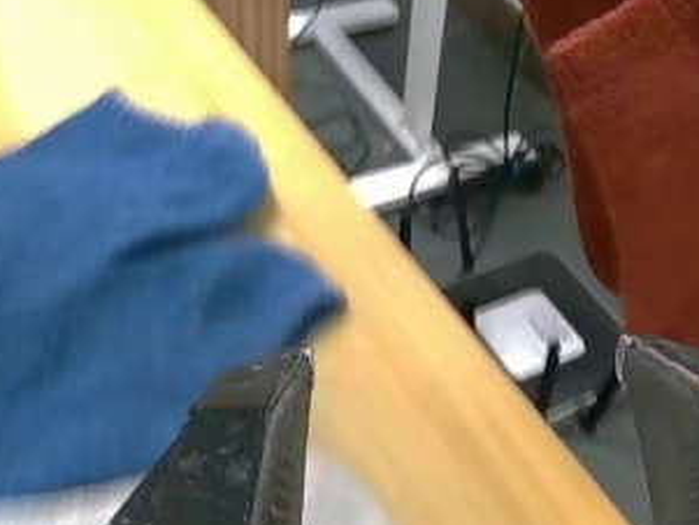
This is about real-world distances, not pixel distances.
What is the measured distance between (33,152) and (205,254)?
105 millimetres

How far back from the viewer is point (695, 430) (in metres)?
0.079

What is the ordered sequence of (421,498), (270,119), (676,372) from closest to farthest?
(676,372) < (421,498) < (270,119)

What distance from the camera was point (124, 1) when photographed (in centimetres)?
50.8

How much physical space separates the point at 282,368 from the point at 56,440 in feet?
0.756

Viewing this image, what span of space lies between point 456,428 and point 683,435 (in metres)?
0.239

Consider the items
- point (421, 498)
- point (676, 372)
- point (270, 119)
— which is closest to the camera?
point (676, 372)

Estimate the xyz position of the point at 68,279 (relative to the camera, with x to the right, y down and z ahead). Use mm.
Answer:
(-103, 6, 338)

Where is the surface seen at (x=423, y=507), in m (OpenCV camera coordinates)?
(0.024, 0.080, 0.296)

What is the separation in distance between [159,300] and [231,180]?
0.060 metres

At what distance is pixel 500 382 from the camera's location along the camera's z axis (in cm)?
33.3

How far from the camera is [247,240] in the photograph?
0.349 m

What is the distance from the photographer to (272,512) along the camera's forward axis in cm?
7.4

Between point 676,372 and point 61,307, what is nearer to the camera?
point 676,372

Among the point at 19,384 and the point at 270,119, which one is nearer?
the point at 19,384

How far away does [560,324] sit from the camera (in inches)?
45.16

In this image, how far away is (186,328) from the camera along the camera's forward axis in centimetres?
32.8

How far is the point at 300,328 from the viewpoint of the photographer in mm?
339

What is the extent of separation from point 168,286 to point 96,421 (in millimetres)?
58

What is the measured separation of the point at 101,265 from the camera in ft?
1.122

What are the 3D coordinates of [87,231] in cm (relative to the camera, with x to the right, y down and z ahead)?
(-10.2, -1.2, 35.8)
